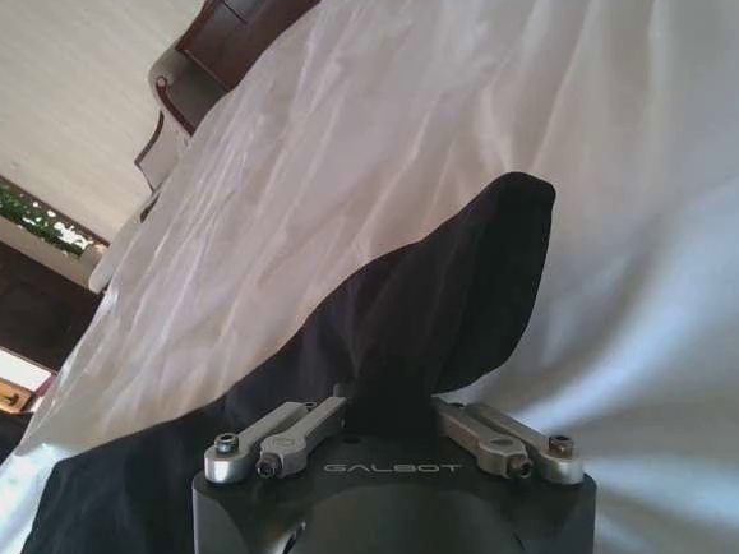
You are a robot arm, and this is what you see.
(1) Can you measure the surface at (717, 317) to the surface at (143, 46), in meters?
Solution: 3.884
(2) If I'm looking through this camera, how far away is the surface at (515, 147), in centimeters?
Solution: 30.6
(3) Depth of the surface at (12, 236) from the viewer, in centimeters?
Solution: 464.7
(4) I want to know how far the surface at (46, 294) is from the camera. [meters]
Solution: 4.581
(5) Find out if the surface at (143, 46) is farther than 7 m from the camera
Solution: no
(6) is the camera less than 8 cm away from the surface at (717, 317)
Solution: no
